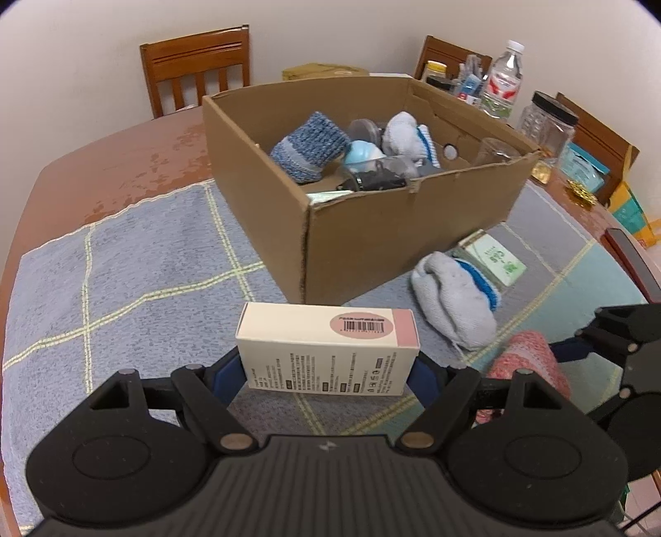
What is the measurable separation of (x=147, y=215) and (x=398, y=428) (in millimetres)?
308

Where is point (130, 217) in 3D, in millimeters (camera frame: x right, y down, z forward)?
(-216, -67, 283)

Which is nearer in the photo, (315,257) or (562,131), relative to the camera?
(315,257)

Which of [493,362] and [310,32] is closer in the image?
[493,362]

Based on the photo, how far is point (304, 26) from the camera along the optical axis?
913mm

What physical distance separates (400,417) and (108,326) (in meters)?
0.232

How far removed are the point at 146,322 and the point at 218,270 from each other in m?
0.075

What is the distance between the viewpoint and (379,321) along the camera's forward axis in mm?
130

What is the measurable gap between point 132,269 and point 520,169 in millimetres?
372

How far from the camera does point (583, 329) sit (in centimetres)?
17.1

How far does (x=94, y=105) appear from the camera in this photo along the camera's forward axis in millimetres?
706

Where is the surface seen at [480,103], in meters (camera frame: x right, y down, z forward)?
(0.287, -0.329, 0.458)

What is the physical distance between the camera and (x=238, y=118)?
287mm

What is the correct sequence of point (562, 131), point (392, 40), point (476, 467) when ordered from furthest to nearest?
point (392, 40) → point (562, 131) → point (476, 467)

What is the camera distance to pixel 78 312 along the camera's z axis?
0.204 meters

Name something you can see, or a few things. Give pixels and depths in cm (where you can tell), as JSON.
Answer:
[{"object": "open brown cardboard box", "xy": [367, 231], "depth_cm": 17.7}, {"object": "blue checked woven cloth", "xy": [124, 289], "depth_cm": 22.4}, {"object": "reddish wooden counter", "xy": [124, 165], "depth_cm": 36.3}, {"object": "clear water bottle", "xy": [501, 79]}, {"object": "black lid", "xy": [555, 108], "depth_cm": 33.4}, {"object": "pink barcode label", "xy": [362, 326], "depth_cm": 12.8}]

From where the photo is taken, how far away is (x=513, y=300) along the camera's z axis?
256 mm

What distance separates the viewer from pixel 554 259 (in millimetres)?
301
